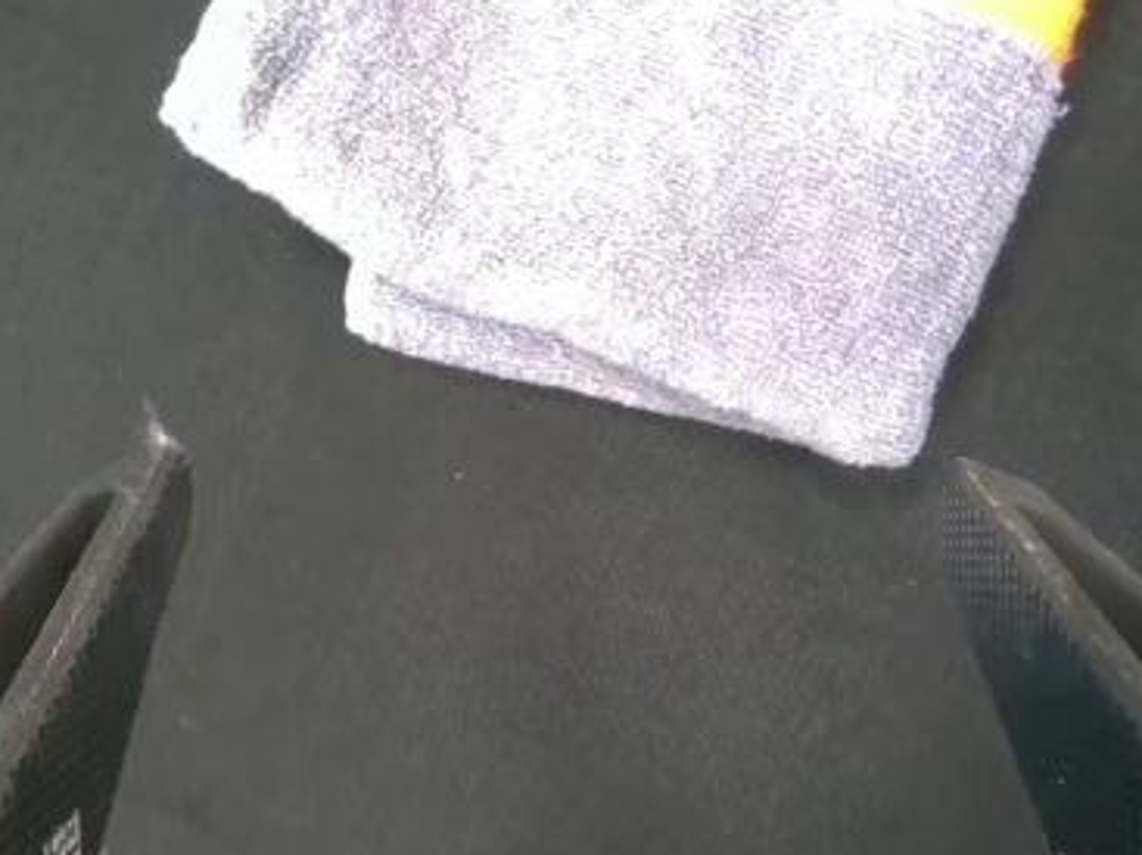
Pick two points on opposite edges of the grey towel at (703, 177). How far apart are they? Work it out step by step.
True size ≈ 16.9 cm
Edges: (189, 51), (996, 249)
Apparent size = √((996 − 189)² + (249 − 51)²) = 831 px
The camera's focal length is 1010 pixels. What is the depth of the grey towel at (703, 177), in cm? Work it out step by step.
Distance = focal length × true size / apparent size = 1010 × 16.9 / 831 = 20.5 cm
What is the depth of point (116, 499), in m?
0.11
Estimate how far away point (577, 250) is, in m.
0.21
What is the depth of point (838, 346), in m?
0.21
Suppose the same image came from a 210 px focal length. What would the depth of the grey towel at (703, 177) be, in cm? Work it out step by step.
Distance = focal length × true size / apparent size = 210 × 16.9 / 831 = 4.3 cm
